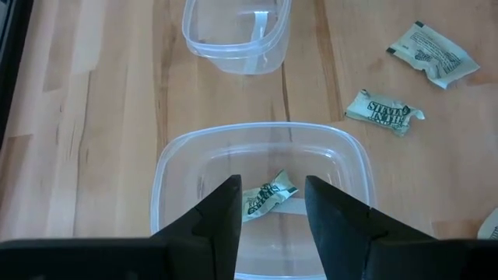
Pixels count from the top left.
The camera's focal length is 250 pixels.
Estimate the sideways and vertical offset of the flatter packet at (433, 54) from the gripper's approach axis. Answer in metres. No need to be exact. Right by 0.13 m, up by 0.05 m.
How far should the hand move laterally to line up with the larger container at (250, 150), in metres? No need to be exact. Left by 0.01 m.
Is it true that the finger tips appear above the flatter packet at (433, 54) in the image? No.
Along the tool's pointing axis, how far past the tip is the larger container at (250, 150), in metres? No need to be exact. 0.10 m.
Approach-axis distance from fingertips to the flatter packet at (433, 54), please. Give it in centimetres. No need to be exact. 10 cm.
